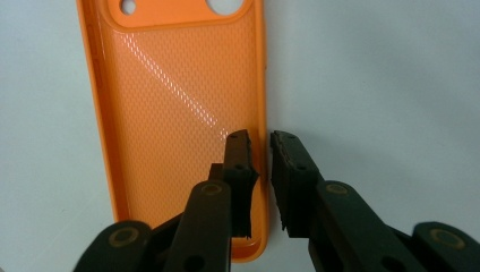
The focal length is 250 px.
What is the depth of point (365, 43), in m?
0.10
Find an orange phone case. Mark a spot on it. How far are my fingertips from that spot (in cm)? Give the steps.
Where the fingertips would meet: pixel (258, 154), depth ~ 11.2 cm
Orange phone case: pixel (176, 56), depth ~ 11.0 cm
Ahead = object depth - fingertip depth = 11.0 - 11.2 = -0.2 cm
Right of the fingertips ~ -3.7 cm
Down from the fingertips ~ -4.4 cm
Distance = sqrt(ahead**2 + right**2 + down**2) = sqrt((-0.2)**2 + (-3.7)**2 + (-4.4)**2) = 5.8 cm
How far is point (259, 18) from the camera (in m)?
0.10
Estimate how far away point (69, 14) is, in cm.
11.5
